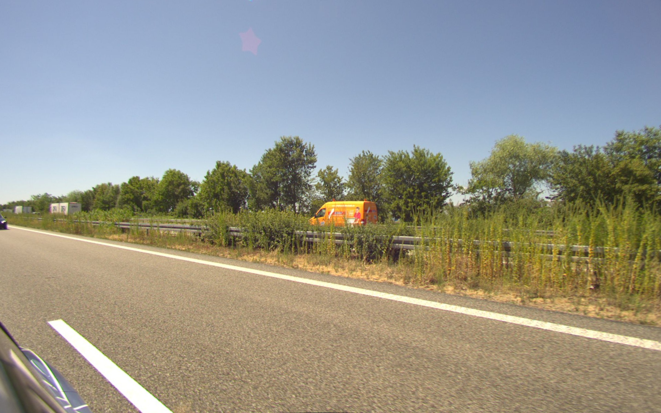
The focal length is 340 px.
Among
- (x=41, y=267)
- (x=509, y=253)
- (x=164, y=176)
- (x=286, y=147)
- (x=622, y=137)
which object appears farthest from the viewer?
(x=164, y=176)

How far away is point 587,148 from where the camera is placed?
23395mm

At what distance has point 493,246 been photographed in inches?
269

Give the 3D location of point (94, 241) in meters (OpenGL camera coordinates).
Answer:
(-11.44, -1.75, -17.03)

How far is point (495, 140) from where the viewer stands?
112 feet

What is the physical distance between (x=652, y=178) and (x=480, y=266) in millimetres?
24629

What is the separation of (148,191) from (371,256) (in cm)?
7752

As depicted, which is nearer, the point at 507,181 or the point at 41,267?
the point at 41,267

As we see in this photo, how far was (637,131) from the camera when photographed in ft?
88.3

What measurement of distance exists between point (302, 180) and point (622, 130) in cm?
3303

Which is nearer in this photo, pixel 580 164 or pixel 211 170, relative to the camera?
pixel 580 164

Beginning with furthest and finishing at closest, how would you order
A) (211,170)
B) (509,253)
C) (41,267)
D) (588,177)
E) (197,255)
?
(211,170), (588,177), (197,255), (41,267), (509,253)

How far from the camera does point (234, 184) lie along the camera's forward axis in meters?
52.4

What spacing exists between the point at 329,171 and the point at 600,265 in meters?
35.2

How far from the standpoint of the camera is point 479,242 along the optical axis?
23.3ft

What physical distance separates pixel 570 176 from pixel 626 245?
2205cm

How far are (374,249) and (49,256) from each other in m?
10.9

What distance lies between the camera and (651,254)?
17.6ft

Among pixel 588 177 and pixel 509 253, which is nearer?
pixel 509 253

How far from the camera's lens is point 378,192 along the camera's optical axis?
36268mm

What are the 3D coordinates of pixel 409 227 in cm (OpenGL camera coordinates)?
(209, -54, -859)

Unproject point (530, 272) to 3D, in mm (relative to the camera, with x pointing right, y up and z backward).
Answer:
(3752, -1196, -6273)

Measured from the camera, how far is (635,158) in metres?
26.5
